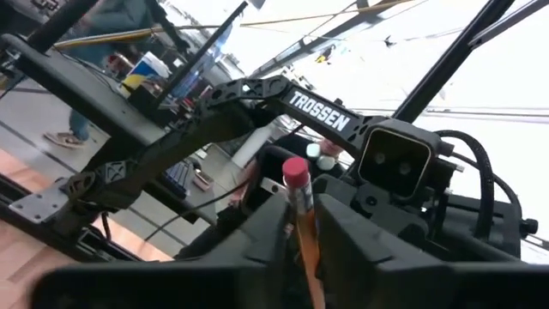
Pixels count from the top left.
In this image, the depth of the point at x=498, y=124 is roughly 2.59 metres.
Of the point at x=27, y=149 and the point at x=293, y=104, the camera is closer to the point at x=293, y=104.
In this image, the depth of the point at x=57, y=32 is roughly 0.79 metres.
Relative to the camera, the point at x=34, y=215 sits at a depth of 0.45 metres.
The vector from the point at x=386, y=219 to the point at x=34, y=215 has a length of 0.55 metres.
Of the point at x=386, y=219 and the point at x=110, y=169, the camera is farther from the point at x=110, y=169.
